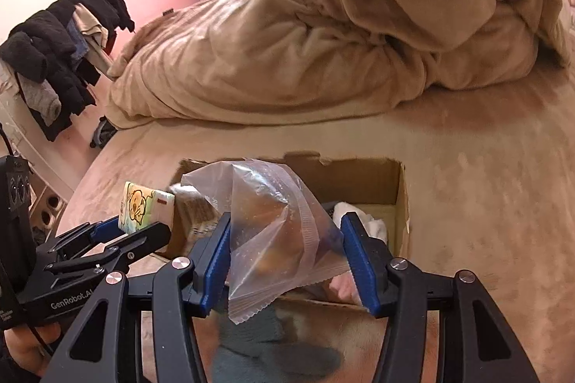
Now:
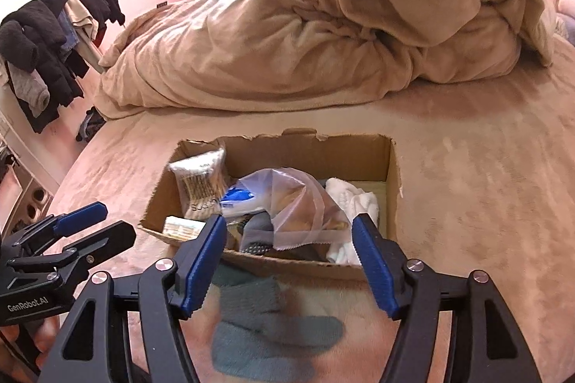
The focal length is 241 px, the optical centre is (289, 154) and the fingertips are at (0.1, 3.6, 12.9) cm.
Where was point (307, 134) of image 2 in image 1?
[310, 157]
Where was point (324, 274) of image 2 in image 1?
[326, 308]
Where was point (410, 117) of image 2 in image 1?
[423, 130]
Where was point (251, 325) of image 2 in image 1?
[249, 352]
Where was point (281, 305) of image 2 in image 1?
[279, 336]
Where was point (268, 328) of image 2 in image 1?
[266, 356]
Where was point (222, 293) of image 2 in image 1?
[221, 321]
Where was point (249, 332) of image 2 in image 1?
[247, 358]
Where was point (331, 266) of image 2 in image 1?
[334, 304]
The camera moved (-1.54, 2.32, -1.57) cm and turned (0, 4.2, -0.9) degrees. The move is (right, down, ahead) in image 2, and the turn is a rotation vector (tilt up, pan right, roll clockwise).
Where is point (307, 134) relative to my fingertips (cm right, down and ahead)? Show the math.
In image 1: (310, 157)
Lens distortion: small
Without the rotation = (310, 157) rotated by (0, -4.2, 0.9) degrees = (292, 157)
Disparity in y = 157 - 134 = 23 px
Pixels from centre = 157 - 154 = 3 px
Depth = (focal length · move down - pixels from centre · move ahead) / disparity = (241 · 2.32 - 3 · (-1.57)) / 23 = (559.12 - (-4.71)) / 23 = 563.83 / 23 = 24.5 cm
Right of the camera = (x - centre x) · depth / focal length = (307 - 289) · 24.5 / 241 = 1.8 cm
Down from the camera = (y - centre y) · depth / focal length = (134 - 154) · 24.5 / 241 = -2.0 cm
From the fingertips = (right, down, depth) - fingertips = (1.8, -2.0, 24.5) - (0.1, 3.6, 12.9) = (1.7, -5.6, 11.6) cm
Between the fingers? no
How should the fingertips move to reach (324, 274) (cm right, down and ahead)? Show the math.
In image 1: (326, 308)
Lens distortion: too large to triangulate
Estimated depth ≈ 18.2 cm
Right of the camera ≈ 2.9 cm
Down from the camera ≈ 10.0 cm
From the fingertips = (right, down, depth) - fingertips = (2.9, 10.0, 18.2) - (0.1, 3.6, 12.9) = (2.8, 6.4, 5.3) cm
Between the fingers? no
